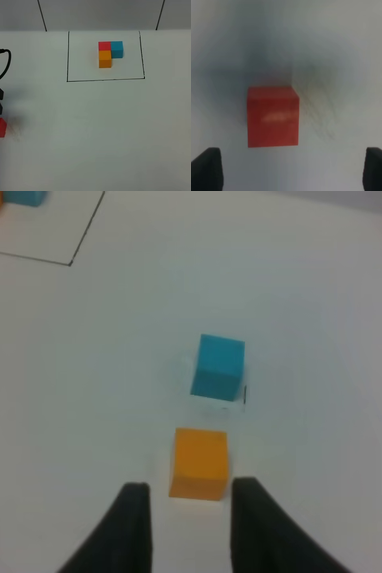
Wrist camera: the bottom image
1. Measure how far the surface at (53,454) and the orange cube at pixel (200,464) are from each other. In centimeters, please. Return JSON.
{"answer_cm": 12}
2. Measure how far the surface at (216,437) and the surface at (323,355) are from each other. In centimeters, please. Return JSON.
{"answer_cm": 19}
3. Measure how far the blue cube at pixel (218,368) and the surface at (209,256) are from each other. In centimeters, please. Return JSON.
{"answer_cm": 21}
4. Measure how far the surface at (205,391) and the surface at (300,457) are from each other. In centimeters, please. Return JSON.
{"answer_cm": 10}
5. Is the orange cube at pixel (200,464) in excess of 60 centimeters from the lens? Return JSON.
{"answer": false}
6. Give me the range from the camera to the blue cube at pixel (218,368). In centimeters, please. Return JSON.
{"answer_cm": 41}
